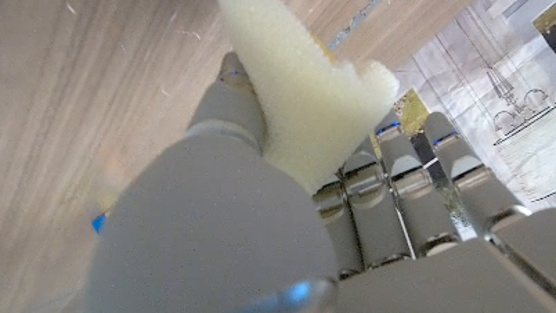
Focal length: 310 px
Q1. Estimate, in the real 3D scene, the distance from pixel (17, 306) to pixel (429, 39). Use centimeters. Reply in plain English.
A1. The distance of pixel (17, 306) from pixel (429, 39) is about 75.3 cm.

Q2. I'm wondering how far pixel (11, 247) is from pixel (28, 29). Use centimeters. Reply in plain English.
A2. The distance of pixel (28, 29) from pixel (11, 247) is about 26.5 cm.

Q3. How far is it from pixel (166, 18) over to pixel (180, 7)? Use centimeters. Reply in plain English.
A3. Pixel (166, 18) and pixel (180, 7) sit about 1.1 cm from each other.

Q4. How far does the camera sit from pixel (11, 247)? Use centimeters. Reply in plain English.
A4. The distance between the lens and pixel (11, 247) is 35.4 cm.

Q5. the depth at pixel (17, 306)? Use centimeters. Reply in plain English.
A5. The depth of pixel (17, 306) is 51.1 cm.

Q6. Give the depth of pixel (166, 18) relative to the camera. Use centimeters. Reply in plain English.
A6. The distance from the camera to pixel (166, 18) comes out to 21.7 cm.

